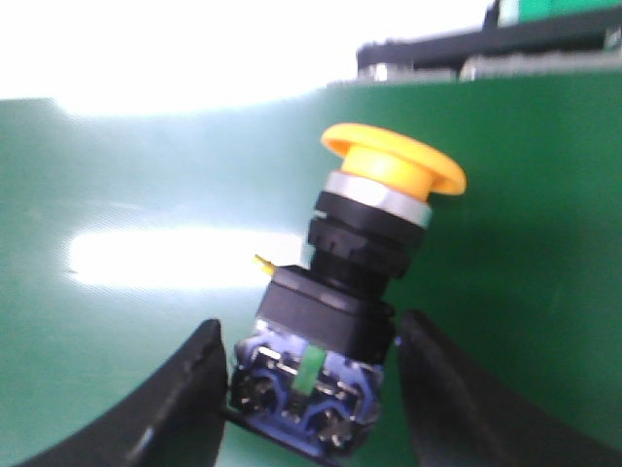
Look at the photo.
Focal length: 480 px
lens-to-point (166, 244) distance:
18.8 centimeters.
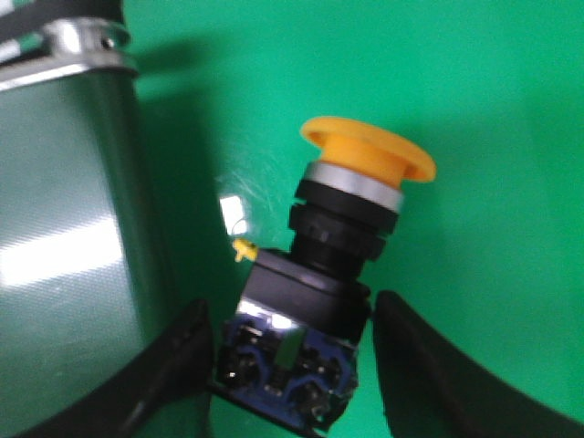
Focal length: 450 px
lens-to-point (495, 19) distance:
19.4 centimeters.
